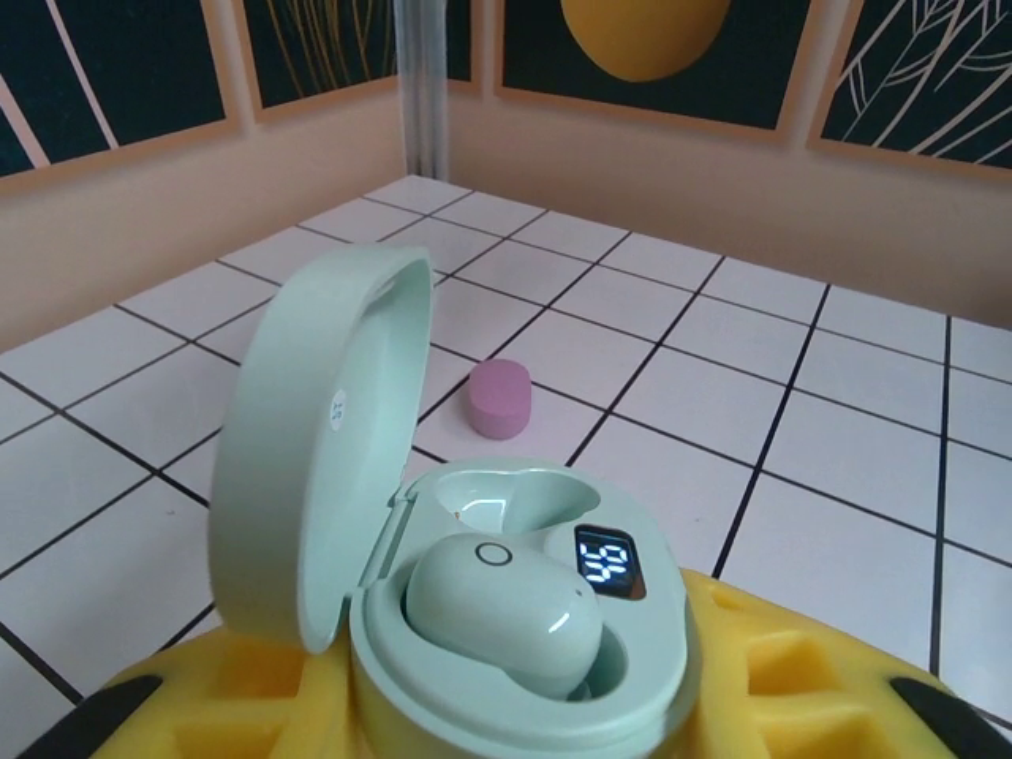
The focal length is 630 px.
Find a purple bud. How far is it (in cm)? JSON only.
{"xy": [505, 396], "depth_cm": 39.4}
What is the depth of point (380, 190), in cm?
73.8
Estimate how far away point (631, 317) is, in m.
0.523
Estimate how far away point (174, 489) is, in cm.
35.4
